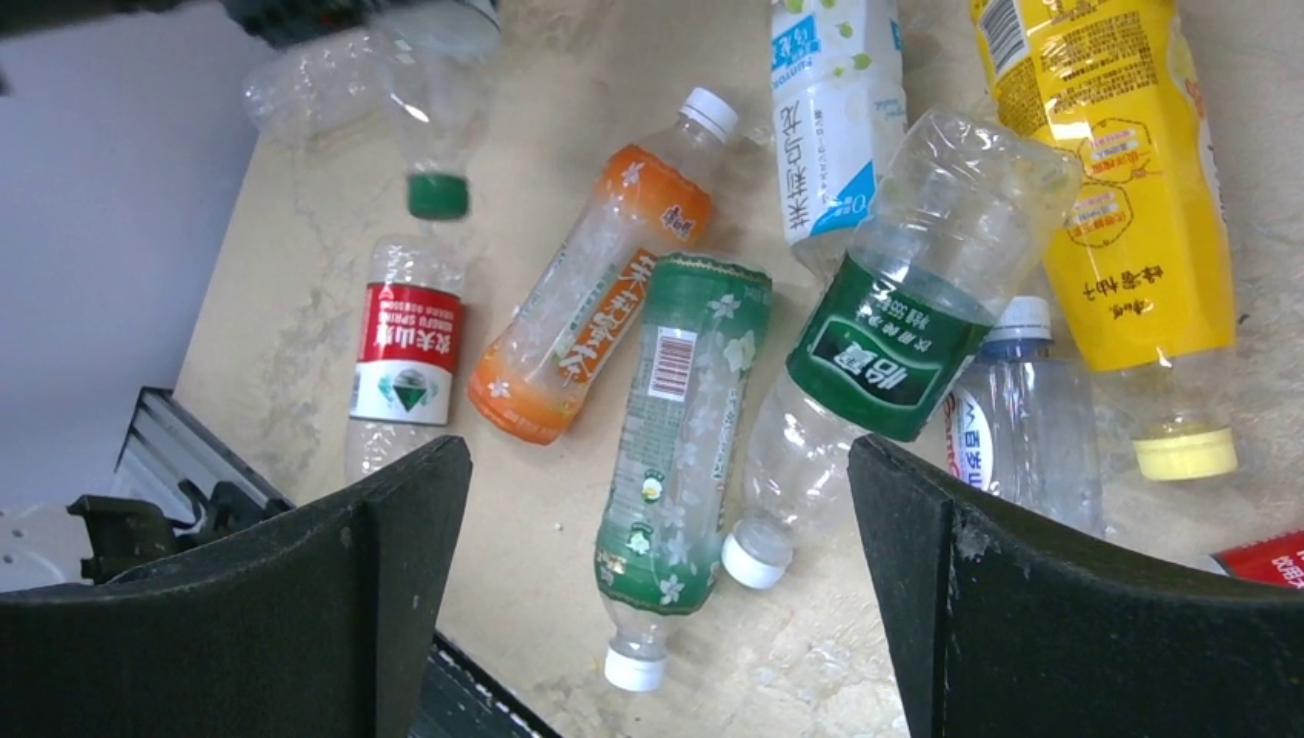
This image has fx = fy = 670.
Prompt: Suppose someone exchanges the positions of the yellow bottle located at (1089, 57) and the green flowered bottle located at (708, 295); where would the yellow bottle located at (1089, 57) sit relative to the green flowered bottle located at (708, 295) in the photo, left or right?
Response: left

Prompt: Along the image's horizontal, which way should someone push the green flowered bottle located at (708, 295) to move it toward the yellow bottle located at (1089, 57), right or left?
Response: right

Prompt: Using screen coordinates where y increases downward, is the dy needed to move a cursor from the yellow bottle located at (1089, 57) to the green flowered bottle located at (708, 295) negative or positive?
Response: positive

